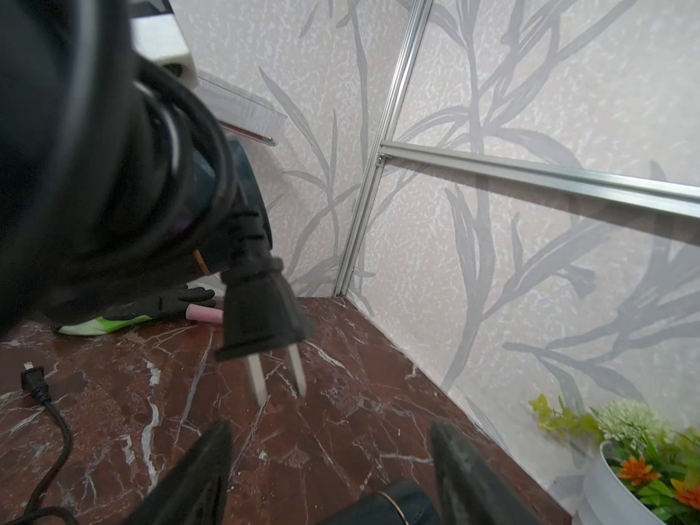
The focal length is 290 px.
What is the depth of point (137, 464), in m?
0.30
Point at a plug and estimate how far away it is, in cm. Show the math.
Position in the image: (33, 378)
Opposite edges: (28, 362), (39, 403)
Span in the image = sqrt((39 - 28)^2 + (403 - 362)^2) = 42 px
Real span ≈ 4.8 cm
Distance = focal length * real span / span in the image = 290 * 4.8 / 42 = 33.1 cm
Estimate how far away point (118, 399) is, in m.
0.36
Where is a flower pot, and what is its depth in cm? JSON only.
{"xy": [610, 505], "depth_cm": 29.7}
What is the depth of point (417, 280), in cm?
66.7
